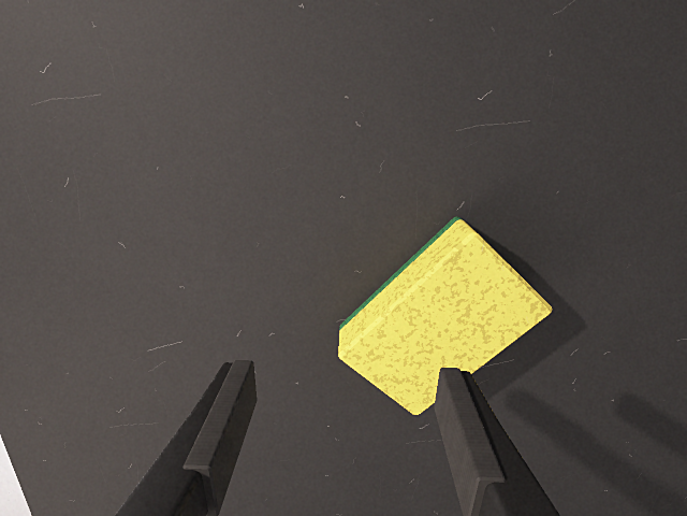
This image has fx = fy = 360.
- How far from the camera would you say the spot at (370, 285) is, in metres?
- around 0.236 m
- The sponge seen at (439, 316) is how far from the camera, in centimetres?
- around 20.4 cm
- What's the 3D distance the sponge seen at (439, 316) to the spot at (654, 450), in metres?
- around 0.239 m
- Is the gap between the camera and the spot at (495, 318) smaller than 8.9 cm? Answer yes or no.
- no
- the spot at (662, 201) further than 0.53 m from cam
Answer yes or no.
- no
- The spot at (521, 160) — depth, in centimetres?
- around 20.6 cm
